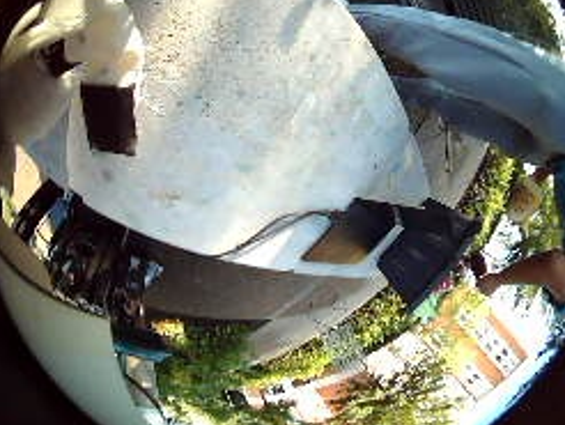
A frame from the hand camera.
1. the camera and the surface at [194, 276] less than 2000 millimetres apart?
yes
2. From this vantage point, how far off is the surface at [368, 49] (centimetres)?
21.3 centimetres
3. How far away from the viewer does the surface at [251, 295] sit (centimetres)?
158.8 centimetres
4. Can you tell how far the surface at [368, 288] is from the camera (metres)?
2.913 metres
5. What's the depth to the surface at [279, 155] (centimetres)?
29.6 centimetres
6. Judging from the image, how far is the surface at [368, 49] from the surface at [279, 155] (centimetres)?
28.5 centimetres
